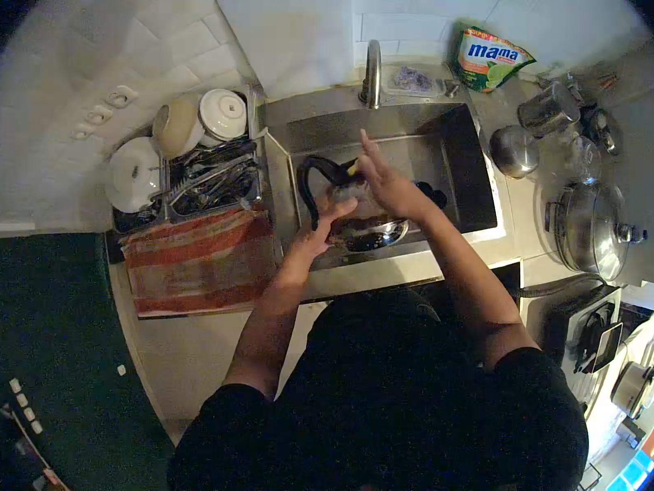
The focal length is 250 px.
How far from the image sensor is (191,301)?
0.613 metres

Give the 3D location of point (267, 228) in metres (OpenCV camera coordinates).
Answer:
(-0.141, -0.041, 0.584)

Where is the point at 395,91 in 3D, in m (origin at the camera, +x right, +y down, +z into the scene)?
(0.171, -0.394, 0.540)

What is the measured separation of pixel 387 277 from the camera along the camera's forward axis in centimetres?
57.6

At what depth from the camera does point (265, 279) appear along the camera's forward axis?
0.596m

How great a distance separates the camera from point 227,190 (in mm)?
518

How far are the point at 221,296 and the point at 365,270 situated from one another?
373 millimetres

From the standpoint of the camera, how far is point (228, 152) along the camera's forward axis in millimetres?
510

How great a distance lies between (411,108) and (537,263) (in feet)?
2.060

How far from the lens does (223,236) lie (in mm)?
588

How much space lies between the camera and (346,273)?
58.4 cm

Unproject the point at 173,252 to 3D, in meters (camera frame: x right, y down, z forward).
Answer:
(-0.421, 0.018, 0.595)

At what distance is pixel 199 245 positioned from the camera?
589 millimetres

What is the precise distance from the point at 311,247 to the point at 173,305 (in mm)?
479

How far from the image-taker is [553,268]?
1.727 feet
